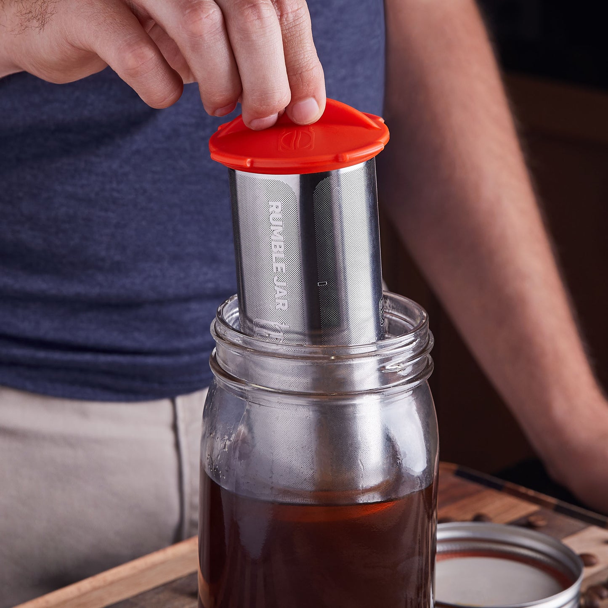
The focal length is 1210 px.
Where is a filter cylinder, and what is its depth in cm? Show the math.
Pixel: (307, 227)
Edges: (298, 125), (316, 344)
Size in pixels = sqrt((316 - 298)^2 + (344 - 125)^2) = 220 px
Physical size: about 8.4 cm
Depth = focal length * physical size / size in pixels = 1210 * 8.4 / 220 = 46.2 cm
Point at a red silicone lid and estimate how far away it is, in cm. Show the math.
Pixel: (301, 143)
Edges: (211, 151), (388, 133)
Size in pixels = sqrt((388 - 211)^2 + (151 - 133)^2) = 178 px
Physical size: about 6.7 cm
Depth = focal length * physical size / size in pixels = 1210 * 6.7 / 178 = 45.5 cm
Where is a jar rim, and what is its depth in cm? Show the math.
Pixel: (326, 351)
Edges: (214, 337), (426, 329)
Size in pixels = sqrt((426 - 214)^2 + (337 - 329)^2) = 212 px
Physical size: about 8.5 cm
Depth = focal length * physical size / size in pixels = 1210 * 8.5 / 212 = 48.5 cm
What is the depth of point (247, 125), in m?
0.470
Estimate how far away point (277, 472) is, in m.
0.477
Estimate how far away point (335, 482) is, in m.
0.474
